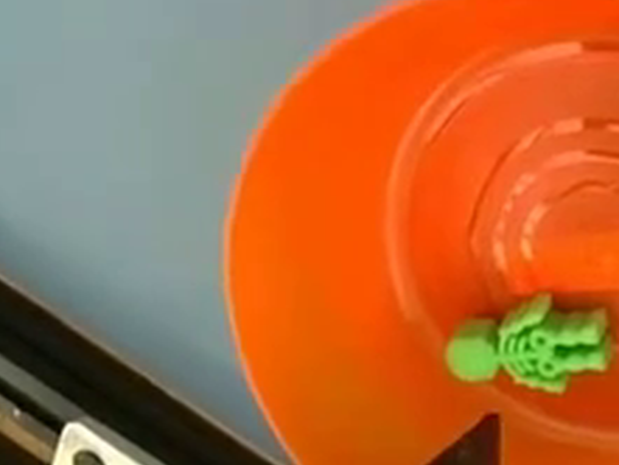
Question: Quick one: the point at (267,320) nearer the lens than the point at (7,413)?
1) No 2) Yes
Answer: 2

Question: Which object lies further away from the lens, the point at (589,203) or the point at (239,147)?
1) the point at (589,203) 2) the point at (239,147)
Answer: 2

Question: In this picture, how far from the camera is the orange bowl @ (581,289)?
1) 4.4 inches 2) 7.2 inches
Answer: 2

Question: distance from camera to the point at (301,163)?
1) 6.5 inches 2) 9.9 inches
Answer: 1

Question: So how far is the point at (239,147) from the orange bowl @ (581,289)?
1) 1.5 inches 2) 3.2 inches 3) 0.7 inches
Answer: 2

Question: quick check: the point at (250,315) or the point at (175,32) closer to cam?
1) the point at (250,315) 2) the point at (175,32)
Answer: 1

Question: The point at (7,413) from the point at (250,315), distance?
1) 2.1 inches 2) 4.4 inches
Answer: 2

